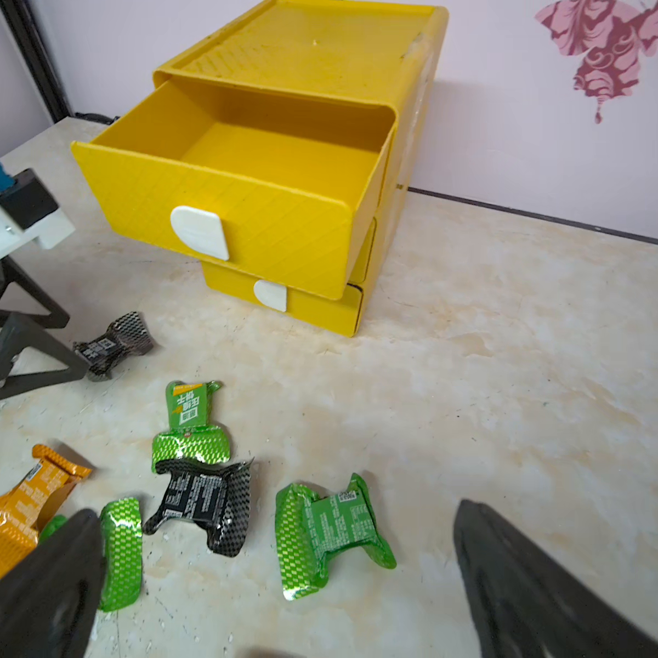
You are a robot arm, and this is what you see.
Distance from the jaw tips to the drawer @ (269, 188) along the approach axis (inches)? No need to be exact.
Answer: 5
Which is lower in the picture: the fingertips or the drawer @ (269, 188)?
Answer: The fingertips
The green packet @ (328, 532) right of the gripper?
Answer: Yep
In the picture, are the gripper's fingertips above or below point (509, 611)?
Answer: Above
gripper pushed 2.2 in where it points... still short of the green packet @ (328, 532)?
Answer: Yep
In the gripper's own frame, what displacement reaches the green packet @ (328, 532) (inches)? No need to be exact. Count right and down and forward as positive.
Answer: [1, 7, 5]
